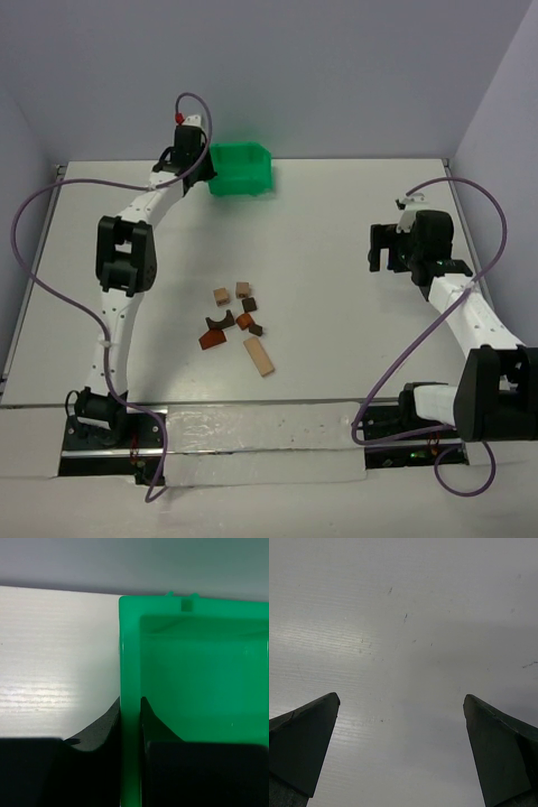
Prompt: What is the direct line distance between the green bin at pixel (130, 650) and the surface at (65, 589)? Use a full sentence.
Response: The distance of the green bin at pixel (130, 650) from the surface at (65, 589) is about 13.5 centimeters.

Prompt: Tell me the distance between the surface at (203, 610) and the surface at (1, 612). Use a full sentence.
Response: Measured in 3D, the distance from the surface at (203, 610) to the surface at (1, 612) is 16.4 centimeters.

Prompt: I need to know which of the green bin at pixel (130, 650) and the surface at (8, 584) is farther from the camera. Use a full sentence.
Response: Comparing the surface at (8, 584) and the green bin at pixel (130, 650), the more distant object is the surface at (8, 584).

